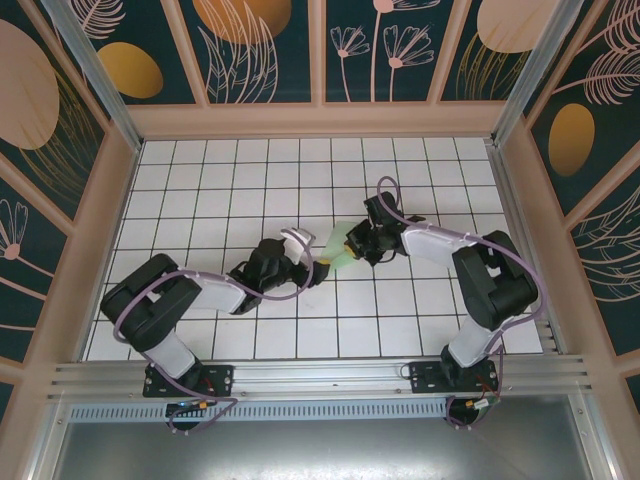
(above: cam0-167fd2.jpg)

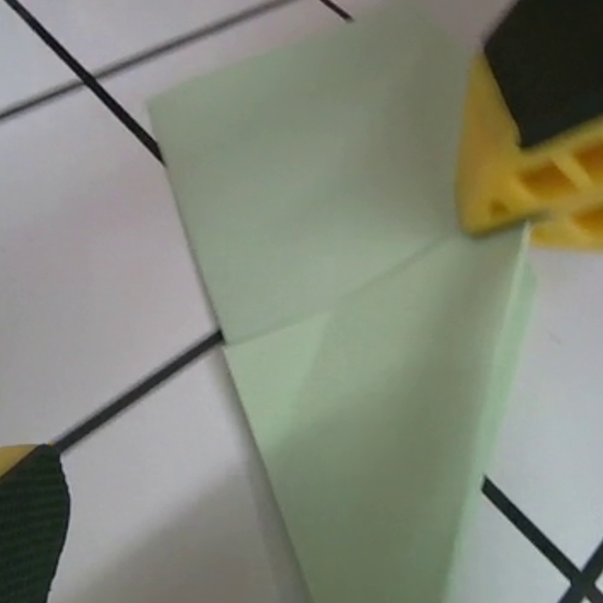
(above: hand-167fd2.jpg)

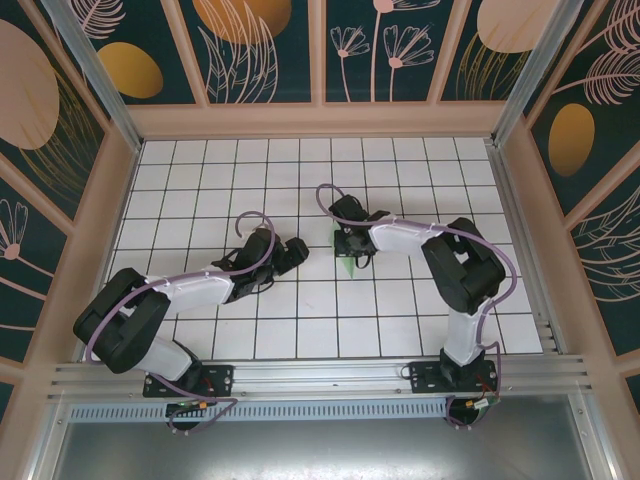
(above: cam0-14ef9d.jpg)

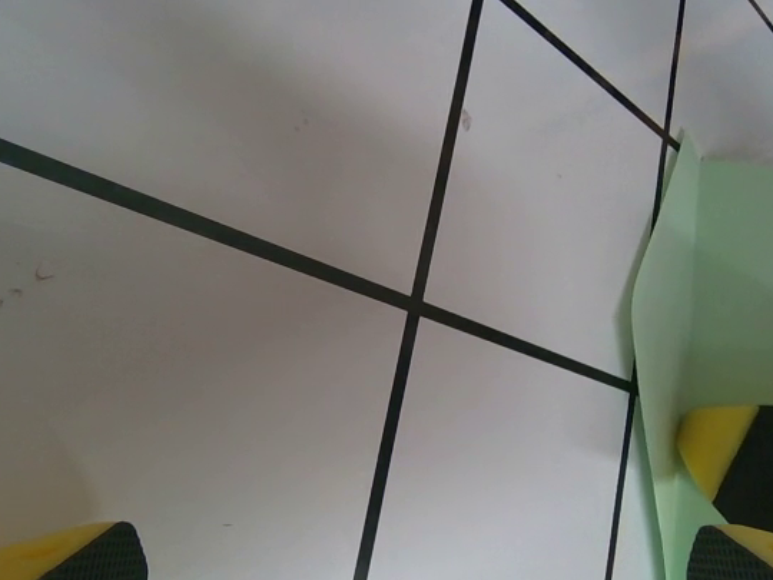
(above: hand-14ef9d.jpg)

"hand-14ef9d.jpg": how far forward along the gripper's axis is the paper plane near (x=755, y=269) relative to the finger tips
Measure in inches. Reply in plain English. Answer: Moving straight along its axis, the tool tip reaches the level of the paper plane near (x=755, y=269) after 6.0 in.
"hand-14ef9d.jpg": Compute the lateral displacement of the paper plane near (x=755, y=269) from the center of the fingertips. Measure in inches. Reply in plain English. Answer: The arm's lateral step to align the jaws with the paper plane near (x=755, y=269) is 5.5 in right.
